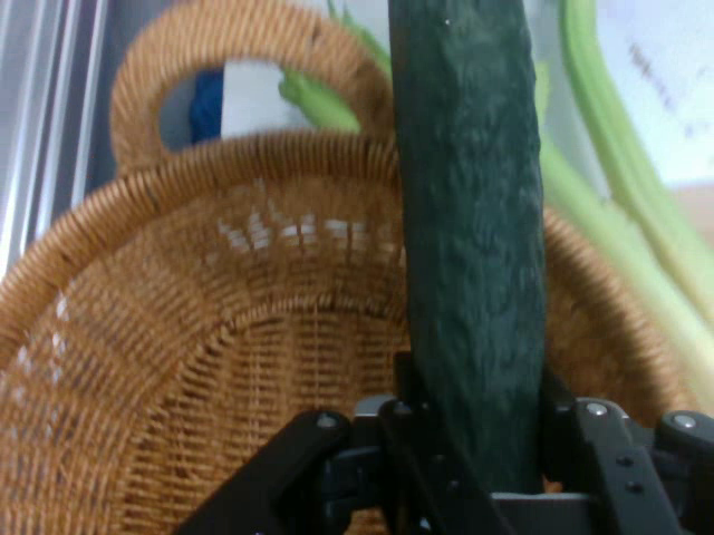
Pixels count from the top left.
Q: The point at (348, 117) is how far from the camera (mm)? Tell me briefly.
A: The point at (348, 117) is at a depth of 315 mm.
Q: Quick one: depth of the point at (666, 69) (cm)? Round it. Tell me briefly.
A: From the viewpoint of this photo, the point at (666, 69) is 33 cm away.
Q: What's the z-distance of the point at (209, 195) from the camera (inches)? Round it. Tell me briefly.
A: The range from the camera to the point at (209, 195) is 10 in.
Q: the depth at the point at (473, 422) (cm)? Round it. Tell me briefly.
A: The range from the camera to the point at (473, 422) is 15 cm.
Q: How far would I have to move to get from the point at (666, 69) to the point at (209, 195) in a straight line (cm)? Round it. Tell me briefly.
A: Taking depth into account, the point at (666, 69) and the point at (209, 195) are 22 cm apart.
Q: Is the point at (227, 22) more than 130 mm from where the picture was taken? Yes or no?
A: yes
